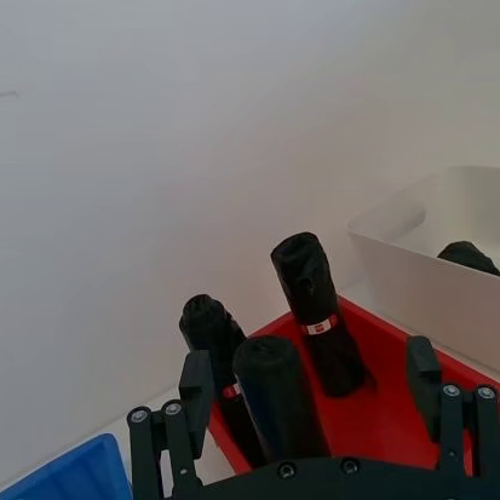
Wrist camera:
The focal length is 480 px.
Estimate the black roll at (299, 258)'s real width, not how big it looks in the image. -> Roughly 38 mm.
